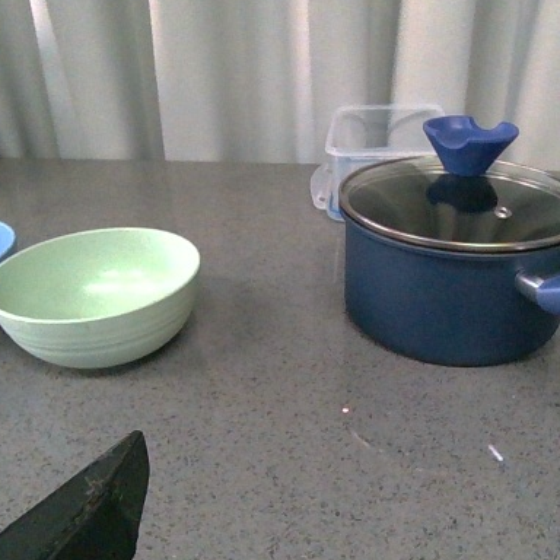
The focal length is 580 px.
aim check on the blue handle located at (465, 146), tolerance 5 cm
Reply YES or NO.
NO
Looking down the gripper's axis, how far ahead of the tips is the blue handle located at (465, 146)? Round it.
12 in along the approach axis.
